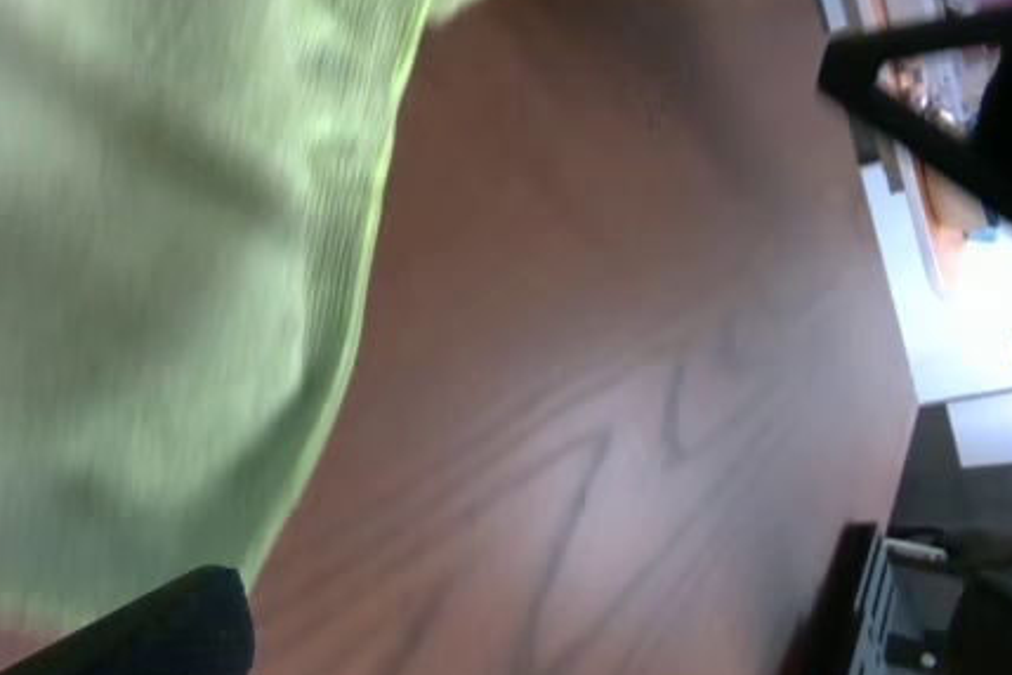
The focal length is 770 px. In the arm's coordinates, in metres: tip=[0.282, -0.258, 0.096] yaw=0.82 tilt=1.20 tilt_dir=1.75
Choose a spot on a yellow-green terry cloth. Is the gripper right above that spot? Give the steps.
Yellow-green terry cloth: pixel (121, 74)
Spot straight below the gripper: (130, 617)
Error right in the picture ≈ -0.031 m
Error up in the picture ≈ 0.106 m
Picture right, in the arm's axes = (cos(yaw), sin(yaw)) = (cos(0.82), sin(0.82)) = (0.682, 0.731)
Picture up, in the arm's axes = (-sin(yaw), cos(yaw)) = (-0.731, 0.682)
Move = error right × picture right + error up × picture up = -0.031 × (0.682, 0.731) + 0.106 × (-0.731, 0.682) = (-0.099, 0.050) m
Target = tip + move = (0.282, -0.258) + (-0.099, 0.050) = (0.183, -0.208) m
Length of the move = √((-0.099)² + 0.050²) = 0.111 m
Lined up (within 0.02 m)? 0.111 ≥ 0.02, so no
